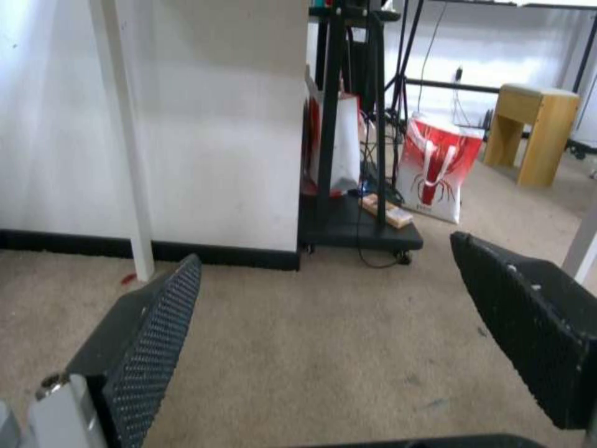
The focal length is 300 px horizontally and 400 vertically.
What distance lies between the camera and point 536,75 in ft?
8.918

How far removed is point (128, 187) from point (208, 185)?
19.6 centimetres

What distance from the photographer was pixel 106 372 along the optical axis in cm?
7.0

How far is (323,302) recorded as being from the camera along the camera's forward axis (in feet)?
2.742

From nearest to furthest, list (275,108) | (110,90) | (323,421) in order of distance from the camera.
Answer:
(323,421) < (110,90) < (275,108)

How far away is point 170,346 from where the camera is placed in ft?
0.312

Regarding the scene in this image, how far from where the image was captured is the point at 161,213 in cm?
86.6

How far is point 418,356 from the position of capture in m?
0.712

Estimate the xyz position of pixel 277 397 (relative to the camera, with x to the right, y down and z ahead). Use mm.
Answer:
(-45, 252, 606)

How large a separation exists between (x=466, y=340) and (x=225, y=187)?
2.298ft

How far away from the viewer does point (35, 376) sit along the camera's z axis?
60.0cm

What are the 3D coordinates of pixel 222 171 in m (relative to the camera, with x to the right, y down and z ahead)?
(-0.211, -0.120, 0.827)

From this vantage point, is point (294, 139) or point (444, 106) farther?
point (444, 106)

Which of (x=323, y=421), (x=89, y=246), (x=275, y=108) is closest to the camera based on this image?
(x=323, y=421)

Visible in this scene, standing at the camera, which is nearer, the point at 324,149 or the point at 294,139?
the point at 294,139

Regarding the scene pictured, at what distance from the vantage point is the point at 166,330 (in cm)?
9.3

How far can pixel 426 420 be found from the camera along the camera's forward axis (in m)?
0.591

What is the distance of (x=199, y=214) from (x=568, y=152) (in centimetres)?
308.0

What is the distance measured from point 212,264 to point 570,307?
0.905 m

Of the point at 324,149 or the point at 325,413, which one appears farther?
the point at 324,149

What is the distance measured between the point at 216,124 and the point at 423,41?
2472 mm

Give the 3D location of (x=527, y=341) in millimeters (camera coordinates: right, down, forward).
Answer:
(64, 23, 84)

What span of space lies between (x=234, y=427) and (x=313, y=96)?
0.820m
